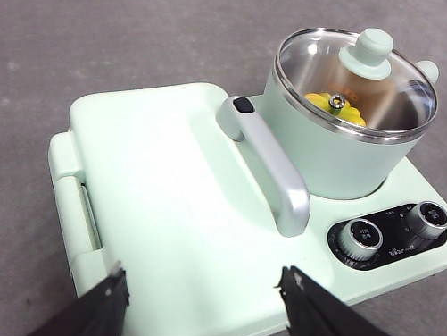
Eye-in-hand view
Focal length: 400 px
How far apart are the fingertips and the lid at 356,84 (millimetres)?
322
